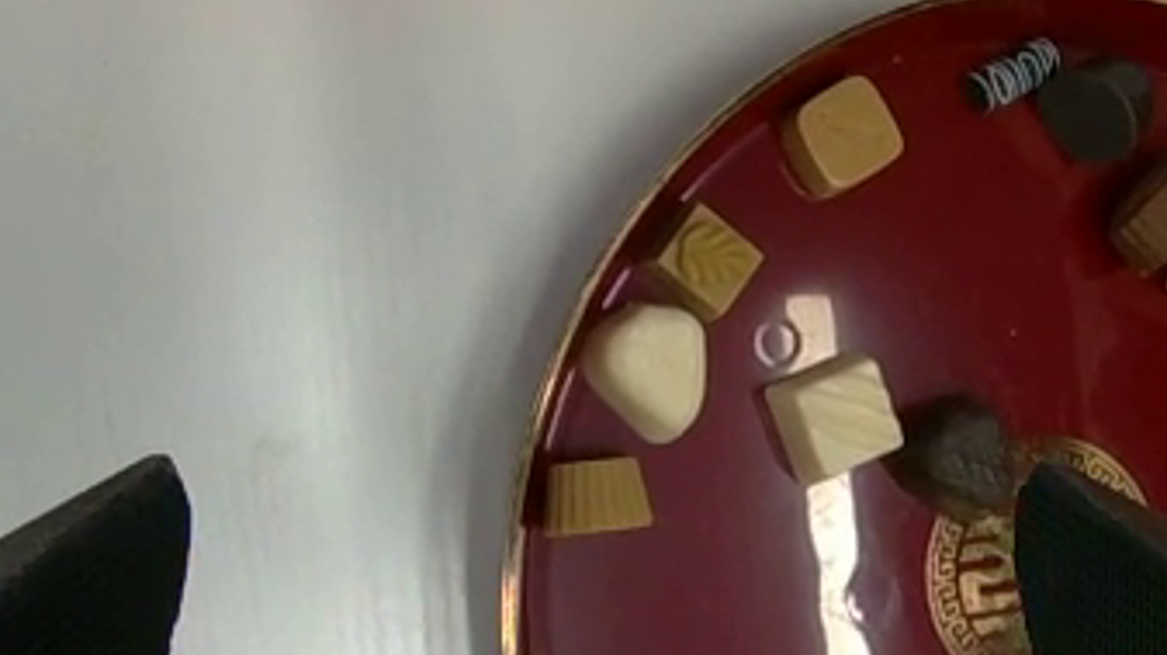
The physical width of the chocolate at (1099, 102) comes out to 2.8 cm.
